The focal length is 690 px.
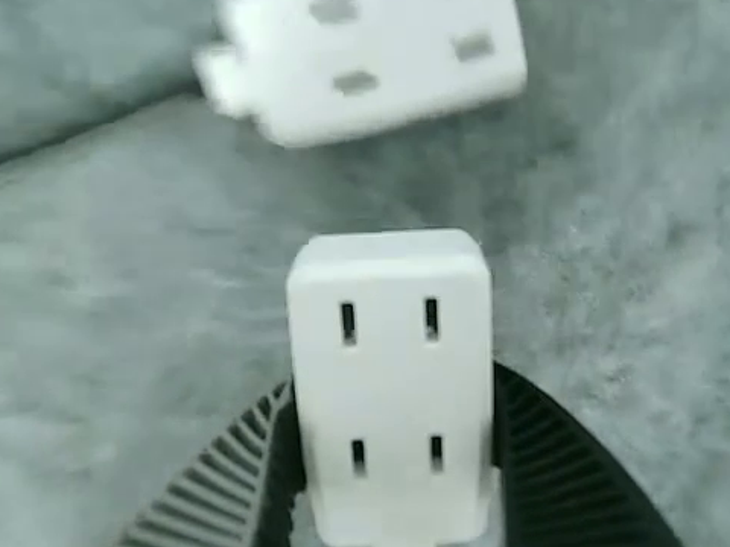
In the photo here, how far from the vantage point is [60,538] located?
18.9cm

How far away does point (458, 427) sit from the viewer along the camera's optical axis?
0.107m

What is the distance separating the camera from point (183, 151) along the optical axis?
0.471 feet

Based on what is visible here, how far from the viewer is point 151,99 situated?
0.476 ft

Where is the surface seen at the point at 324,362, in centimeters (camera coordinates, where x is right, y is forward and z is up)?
(-0.6, 10.5, -1.4)

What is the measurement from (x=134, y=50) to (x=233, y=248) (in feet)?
0.146

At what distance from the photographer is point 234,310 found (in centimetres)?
15.7

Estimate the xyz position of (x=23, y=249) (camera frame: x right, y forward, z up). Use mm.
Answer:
(-74, 153, 5)

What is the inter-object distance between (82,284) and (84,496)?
0.061 m

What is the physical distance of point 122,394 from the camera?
167 mm

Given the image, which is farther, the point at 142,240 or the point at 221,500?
the point at 142,240

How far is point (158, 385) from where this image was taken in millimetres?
165

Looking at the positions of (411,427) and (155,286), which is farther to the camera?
(155,286)

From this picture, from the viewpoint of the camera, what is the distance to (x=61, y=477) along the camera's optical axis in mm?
179

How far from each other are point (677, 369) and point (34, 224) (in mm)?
148

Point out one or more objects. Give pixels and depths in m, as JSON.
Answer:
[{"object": "white outlet socket", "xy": [393, 362], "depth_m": 0.104}]
